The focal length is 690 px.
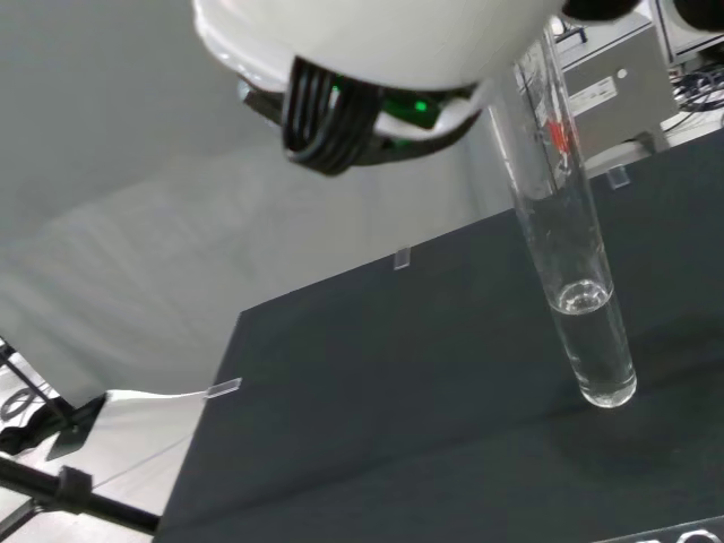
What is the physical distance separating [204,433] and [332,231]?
0.92 meters

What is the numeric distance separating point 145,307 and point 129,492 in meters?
0.57

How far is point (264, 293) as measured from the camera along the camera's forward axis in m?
1.73

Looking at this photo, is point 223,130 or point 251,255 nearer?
point 223,130

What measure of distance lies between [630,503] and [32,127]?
4.378ft

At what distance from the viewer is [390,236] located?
5.336ft

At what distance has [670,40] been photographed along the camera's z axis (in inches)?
93.46

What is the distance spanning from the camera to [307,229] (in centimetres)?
161.3

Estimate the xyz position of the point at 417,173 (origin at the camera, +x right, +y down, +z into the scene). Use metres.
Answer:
(0.119, -0.223, 1.552)

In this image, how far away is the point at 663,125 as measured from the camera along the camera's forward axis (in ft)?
7.30

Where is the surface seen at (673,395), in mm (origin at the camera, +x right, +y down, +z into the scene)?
(225, 90, 510)

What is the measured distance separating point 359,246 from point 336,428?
1.01 m

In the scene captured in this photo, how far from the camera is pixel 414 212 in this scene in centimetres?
160.0

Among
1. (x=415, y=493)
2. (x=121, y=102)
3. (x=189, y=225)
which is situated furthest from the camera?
(x=189, y=225)

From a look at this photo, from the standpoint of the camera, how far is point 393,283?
80.8 centimetres

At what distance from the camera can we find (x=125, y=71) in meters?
1.32

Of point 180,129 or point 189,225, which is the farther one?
point 189,225

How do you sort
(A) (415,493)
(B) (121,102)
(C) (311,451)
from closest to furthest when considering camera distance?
(A) (415,493) → (C) (311,451) → (B) (121,102)

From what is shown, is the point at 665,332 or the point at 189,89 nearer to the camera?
the point at 665,332

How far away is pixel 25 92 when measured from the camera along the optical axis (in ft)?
4.40

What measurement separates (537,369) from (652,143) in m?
1.77

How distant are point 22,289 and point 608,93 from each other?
1652mm

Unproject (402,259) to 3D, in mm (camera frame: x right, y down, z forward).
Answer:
(45, -16, 844)
